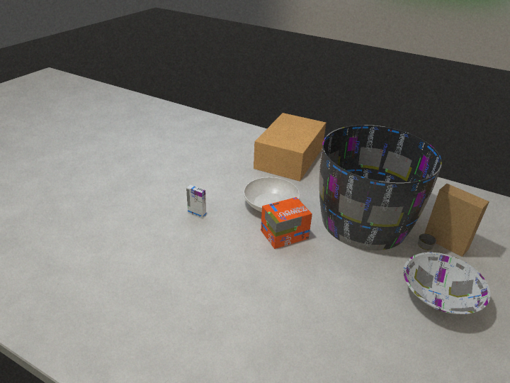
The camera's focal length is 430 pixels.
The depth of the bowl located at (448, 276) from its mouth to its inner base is 35 mm.
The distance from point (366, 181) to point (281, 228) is 185 mm.
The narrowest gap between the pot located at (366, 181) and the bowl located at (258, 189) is 45 mm.
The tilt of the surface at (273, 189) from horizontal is 38 deg.
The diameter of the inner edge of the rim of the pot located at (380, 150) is 220 mm.
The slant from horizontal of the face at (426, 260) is 48 deg.
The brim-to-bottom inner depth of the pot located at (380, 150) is 174 mm.
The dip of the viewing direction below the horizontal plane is 35 deg.
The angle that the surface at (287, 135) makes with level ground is 0 deg.
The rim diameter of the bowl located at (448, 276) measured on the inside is 133 mm.
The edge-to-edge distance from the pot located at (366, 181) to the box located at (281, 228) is 36 mm.
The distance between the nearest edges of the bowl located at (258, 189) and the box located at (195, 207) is 86 mm.
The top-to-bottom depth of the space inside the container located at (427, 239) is 13 mm.
